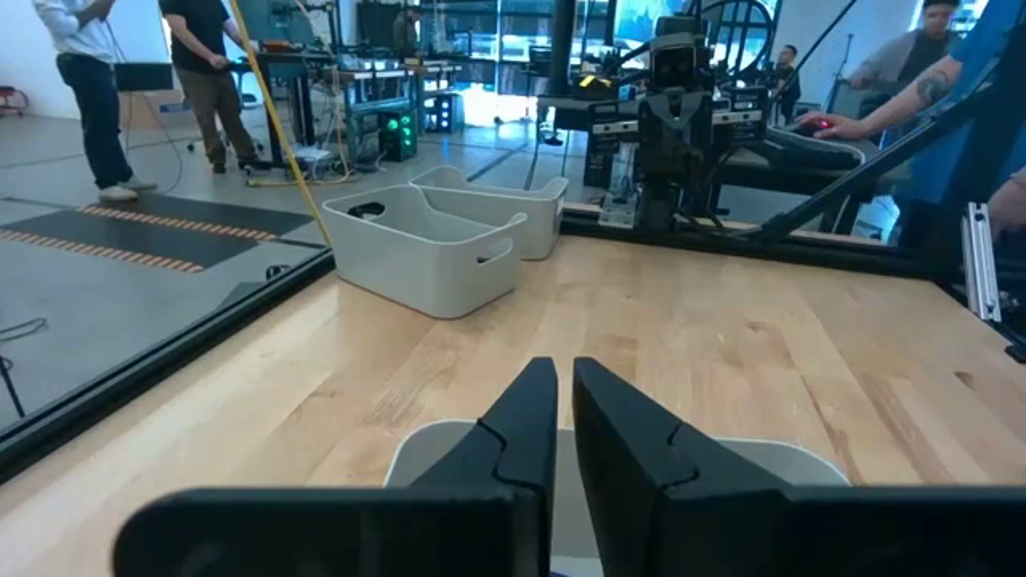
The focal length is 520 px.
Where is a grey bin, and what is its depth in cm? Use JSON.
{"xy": [425, 257], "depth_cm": 47.3}
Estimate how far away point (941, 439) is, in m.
0.375
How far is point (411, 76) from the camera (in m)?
5.018
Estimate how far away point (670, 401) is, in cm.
40.0
